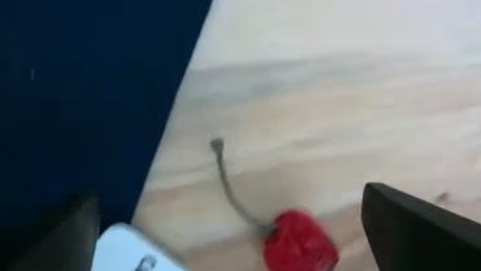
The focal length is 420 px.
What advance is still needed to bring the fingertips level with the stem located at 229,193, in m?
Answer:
0.021 meters.
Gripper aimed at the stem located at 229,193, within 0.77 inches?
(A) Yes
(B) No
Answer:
(A) Yes
